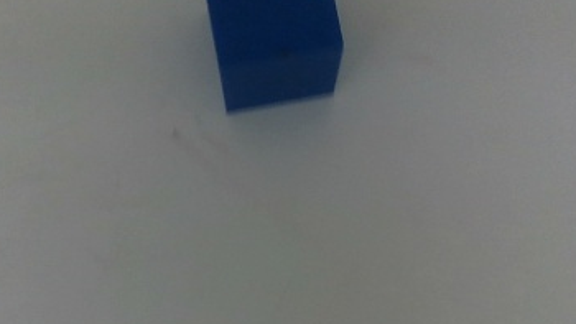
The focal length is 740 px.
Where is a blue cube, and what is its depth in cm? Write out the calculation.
Pixel: (275, 18)
Edge pixels: (216, 44), (337, 23)
Size in the image = sqrt((337 - 216)^2 + (44 - 23)^2) = 123 px
Real size ≈ 5.0 cm
Depth = focal length * real size / size in the image = 740 * 5.0 / 123 = 30.1 cm
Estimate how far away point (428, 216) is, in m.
0.341
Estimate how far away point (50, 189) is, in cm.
35.2
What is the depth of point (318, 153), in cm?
34.9
